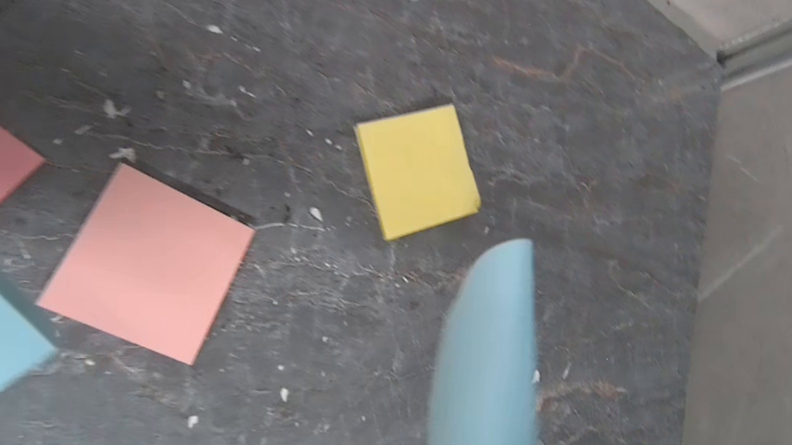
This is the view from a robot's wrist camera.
Prompt: Imagine someone sliding the pink square located at (146, 272) over to the yellow square located at (412, 150). Right or left, in the image?
Response: Right

Prompt: In image coordinates, must the yellow square located at (412, 150) move up or down to reach the pink square located at (146, 272)?
Response: Down

Prompt: Please say whether the yellow square located at (412, 150) is too wide for gripper fingers that open to 20 cm.
Response: No

